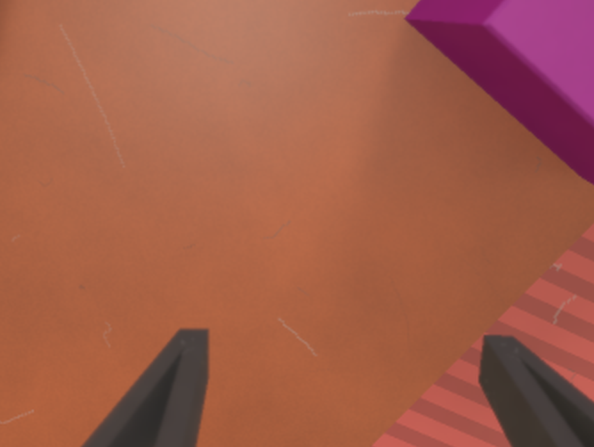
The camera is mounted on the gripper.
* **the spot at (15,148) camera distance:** 14 centimetres
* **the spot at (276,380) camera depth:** 16 centimetres
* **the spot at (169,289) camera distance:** 15 centimetres
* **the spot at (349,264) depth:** 15 centimetres
